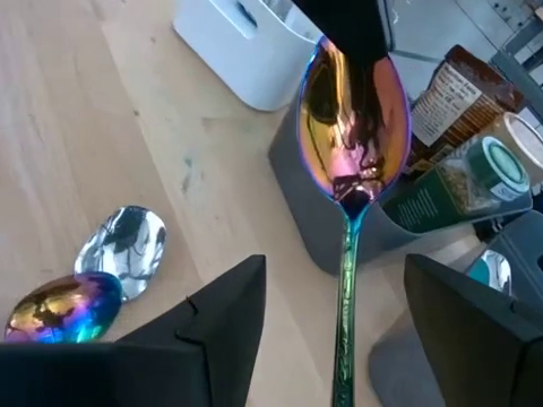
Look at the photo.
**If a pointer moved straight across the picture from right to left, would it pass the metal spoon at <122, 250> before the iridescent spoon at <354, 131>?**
No

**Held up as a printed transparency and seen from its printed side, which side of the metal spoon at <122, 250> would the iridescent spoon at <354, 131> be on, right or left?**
Right

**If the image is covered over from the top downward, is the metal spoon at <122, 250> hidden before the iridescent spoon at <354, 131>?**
No

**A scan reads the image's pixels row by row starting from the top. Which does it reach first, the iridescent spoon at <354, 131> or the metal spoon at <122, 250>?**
The iridescent spoon

